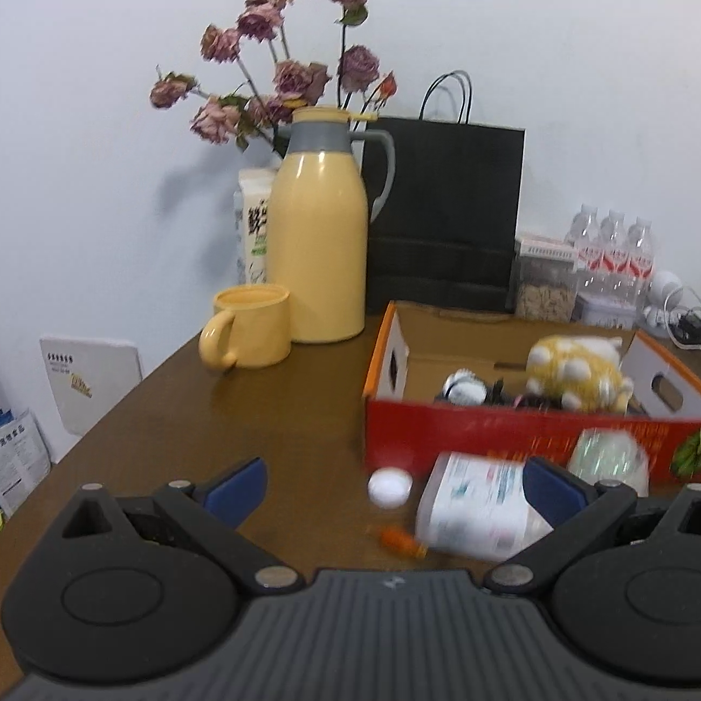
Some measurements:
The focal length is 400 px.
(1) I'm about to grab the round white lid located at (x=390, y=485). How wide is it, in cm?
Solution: 3.0
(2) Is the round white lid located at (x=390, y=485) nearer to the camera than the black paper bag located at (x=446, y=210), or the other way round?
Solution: round white lid
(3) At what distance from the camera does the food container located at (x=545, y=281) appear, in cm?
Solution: 61.6
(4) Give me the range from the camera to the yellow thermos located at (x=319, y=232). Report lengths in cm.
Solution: 47.5
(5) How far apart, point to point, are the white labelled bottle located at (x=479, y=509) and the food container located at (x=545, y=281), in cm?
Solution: 49.4
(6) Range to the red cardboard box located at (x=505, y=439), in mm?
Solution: 272
